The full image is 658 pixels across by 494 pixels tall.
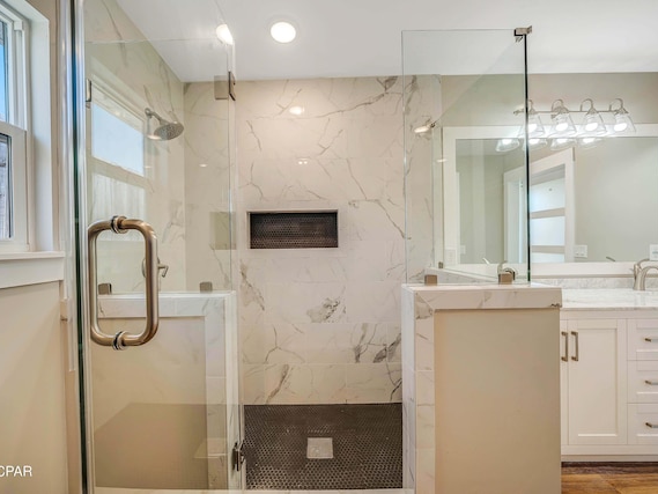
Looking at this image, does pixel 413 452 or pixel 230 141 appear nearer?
pixel 413 452

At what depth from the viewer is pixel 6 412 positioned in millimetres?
1020

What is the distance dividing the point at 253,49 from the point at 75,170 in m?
1.87

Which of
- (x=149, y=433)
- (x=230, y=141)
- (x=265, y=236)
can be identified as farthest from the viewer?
(x=265, y=236)

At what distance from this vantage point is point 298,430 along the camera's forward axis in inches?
85.5

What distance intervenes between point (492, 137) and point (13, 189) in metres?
2.00

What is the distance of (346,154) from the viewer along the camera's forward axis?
2.56m

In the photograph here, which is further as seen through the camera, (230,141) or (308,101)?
(308,101)

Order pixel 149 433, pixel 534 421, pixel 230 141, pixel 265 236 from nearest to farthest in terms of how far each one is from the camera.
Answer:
pixel 149 433 → pixel 534 421 → pixel 230 141 → pixel 265 236

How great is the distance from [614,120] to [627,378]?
73.1 inches

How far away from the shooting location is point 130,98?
46.9 inches

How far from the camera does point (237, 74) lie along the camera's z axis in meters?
2.46

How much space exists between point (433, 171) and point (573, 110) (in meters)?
1.68

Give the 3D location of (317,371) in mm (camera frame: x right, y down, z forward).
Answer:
(-92, 946, 2565)

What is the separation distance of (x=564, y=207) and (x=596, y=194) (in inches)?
9.5

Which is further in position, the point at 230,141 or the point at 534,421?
the point at 230,141

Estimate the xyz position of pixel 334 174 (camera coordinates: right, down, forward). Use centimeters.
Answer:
(4, -55, 256)

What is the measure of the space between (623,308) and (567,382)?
0.51 meters

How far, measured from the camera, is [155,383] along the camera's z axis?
122 centimetres

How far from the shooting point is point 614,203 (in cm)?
256

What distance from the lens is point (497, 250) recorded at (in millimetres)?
1579

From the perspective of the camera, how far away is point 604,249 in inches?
100

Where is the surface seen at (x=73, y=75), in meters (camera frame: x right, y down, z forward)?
(-0.53, -0.36, 0.69)
